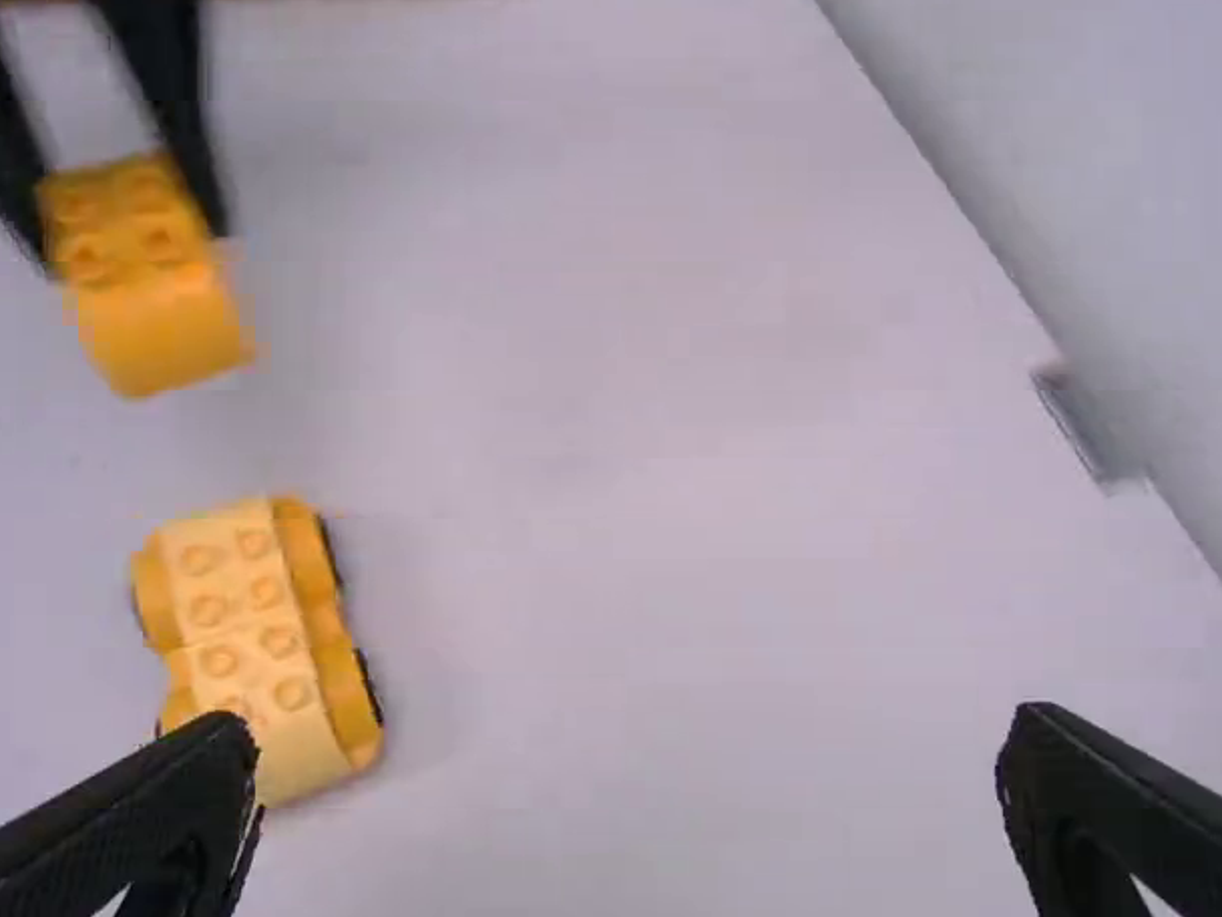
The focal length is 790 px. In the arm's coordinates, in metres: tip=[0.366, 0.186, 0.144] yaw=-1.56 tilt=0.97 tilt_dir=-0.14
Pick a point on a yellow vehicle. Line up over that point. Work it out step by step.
Yellow vehicle: at (238, 606)
Going straight down, the gripper lands at: (515, 842)
Offset right in the image ≈ -0.088 m
Offset up in the image ≈ 0.060 m
Image right, in the arm's axes = (cos(yaw), sin(yaw)) = (cos(-1.56), sin(-1.56)) = (0.011, -1.000)
Image up, in the arm's axes = (-sin(yaw), cos(yaw)) = (1.000, 0.011)
Move = offset right × image right + offset up × image up = -0.088 × (0.011, -1.000) + 0.060 × (1.000, 0.011) = (0.059, 0.089) m
Target = tip + move = (0.366, 0.186) + (0.059, 0.089) = (0.425, 0.275) m
Length of the move = √(0.059² + 0.089²) = 0.107 m
Already lined up (within 0.02 m)? 0.107 ≥ 0.02, so no
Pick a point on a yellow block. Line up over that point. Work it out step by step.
Yellow block: at (131, 248)
Going straight down, the gripper lands at: (515, 842)
Offset right in the image ≈ -0.105 m
Offset up in the image ≈ 0.115 m
Image right, in the arm's axes = (cos(yaw), sin(yaw)) = (cos(-1.56), sin(-1.56)) = (0.011, -1.000)
Image up, in the arm's axes = (-sin(yaw), cos(yaw)) = (1.000, 0.011)
Move = offset right × image right + offset up × image up = -0.105 × (0.011, -1.000) + 0.115 × (1.000, 0.011) = (0.114, 0.106) m
Target = tip + move = (0.366, 0.186) + (0.114, 0.106) = (0.480, 0.292) m
Length of the move = √(0.114² + 0.106²) = 0.156 m
Already lined up (within 0.02 m)? 0.156 ≥ 0.02, so no
